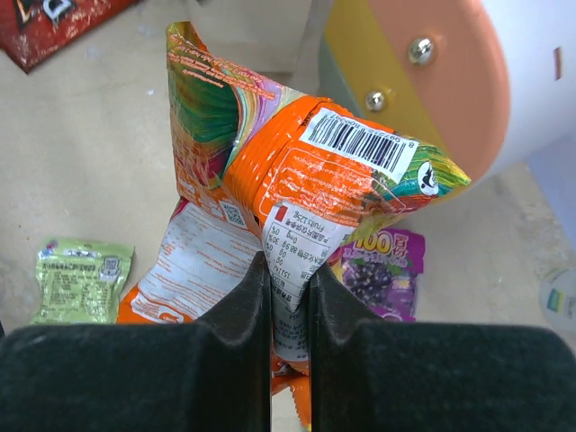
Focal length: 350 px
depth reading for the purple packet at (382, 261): 38.6 cm
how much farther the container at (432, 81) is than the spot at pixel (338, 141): 16.6 cm
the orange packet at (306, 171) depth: 11.2 cm
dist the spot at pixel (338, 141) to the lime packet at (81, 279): 35.2 cm
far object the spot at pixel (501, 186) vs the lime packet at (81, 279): the spot at pixel (501, 186)
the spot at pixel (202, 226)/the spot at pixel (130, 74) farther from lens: the spot at pixel (130, 74)
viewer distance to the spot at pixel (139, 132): 42.0 cm
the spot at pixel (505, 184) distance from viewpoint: 52.6 cm
